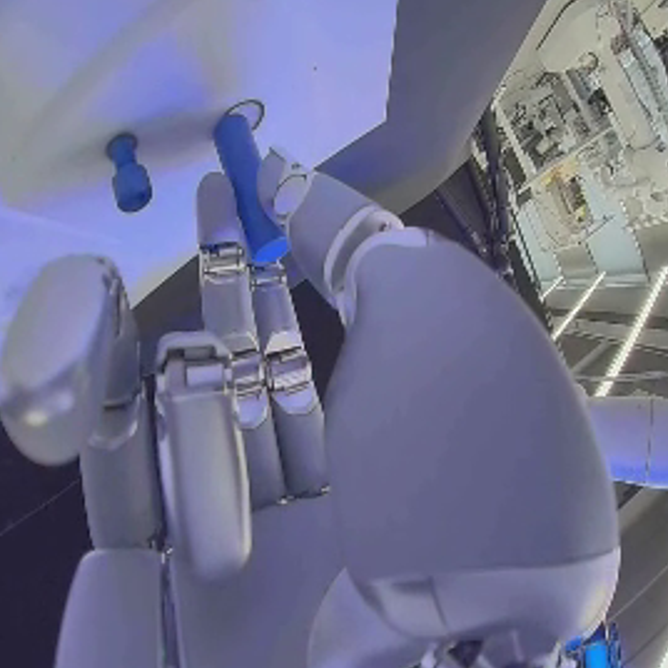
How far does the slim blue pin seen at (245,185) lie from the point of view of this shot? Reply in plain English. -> The camera is separated from the slim blue pin seen at (245,185) by 0.123 m.
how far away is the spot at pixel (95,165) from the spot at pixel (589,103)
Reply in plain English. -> From the spot at pixel (589,103) to the spot at pixel (95,165) it is 3.745 m.
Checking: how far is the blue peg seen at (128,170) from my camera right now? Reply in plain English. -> The range from the camera to the blue peg seen at (128,170) is 0.095 m.
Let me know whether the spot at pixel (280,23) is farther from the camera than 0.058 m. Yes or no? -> yes
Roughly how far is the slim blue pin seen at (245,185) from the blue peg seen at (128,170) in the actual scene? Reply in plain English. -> The 3D distance between the slim blue pin seen at (245,185) and the blue peg seen at (128,170) comes to 0.044 m.
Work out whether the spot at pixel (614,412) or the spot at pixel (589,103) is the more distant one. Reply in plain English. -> Of the spot at pixel (614,412) and the spot at pixel (589,103), the one sitting further away is the spot at pixel (589,103).
